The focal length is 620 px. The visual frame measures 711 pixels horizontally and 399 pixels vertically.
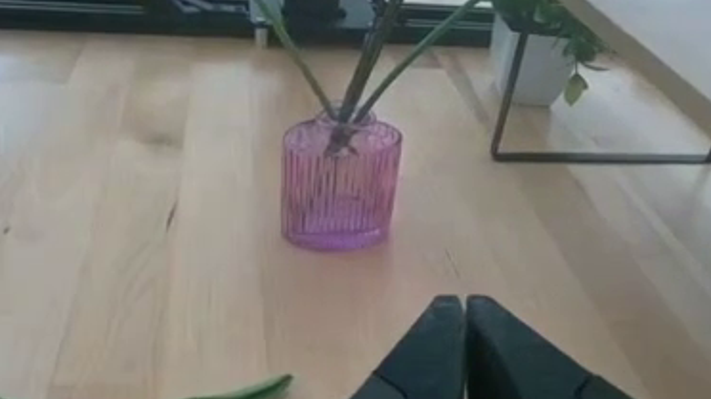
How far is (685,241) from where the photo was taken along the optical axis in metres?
0.407

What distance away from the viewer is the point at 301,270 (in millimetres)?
354

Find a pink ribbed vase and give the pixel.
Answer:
(341, 184)

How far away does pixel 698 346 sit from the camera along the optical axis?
12.94 inches

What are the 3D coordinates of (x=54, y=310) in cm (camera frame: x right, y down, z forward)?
(-14.7, 5.5, 31.6)

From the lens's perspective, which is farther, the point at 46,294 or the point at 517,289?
the point at 517,289

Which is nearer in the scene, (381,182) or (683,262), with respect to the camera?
(381,182)

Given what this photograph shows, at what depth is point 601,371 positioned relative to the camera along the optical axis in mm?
309

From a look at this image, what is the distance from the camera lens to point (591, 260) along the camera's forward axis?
38.3 centimetres

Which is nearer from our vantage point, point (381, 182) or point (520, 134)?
point (381, 182)

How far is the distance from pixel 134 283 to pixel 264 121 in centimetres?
19.2

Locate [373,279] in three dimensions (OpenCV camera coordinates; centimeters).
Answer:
(1.1, 4.6, 35.2)

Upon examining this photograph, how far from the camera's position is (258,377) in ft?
0.956

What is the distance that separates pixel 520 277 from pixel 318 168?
138 mm

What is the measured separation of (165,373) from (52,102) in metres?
0.282

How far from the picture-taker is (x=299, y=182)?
0.334 metres

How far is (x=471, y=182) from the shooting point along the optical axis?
444 mm

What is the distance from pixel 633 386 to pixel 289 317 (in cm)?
18.0
